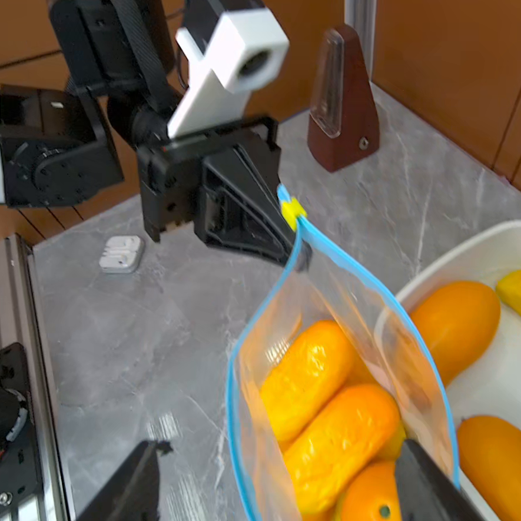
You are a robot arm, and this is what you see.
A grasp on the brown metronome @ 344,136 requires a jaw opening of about 0.098 m.
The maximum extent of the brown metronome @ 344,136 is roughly 0.184 m.
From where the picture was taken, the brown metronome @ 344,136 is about 0.643 m away.
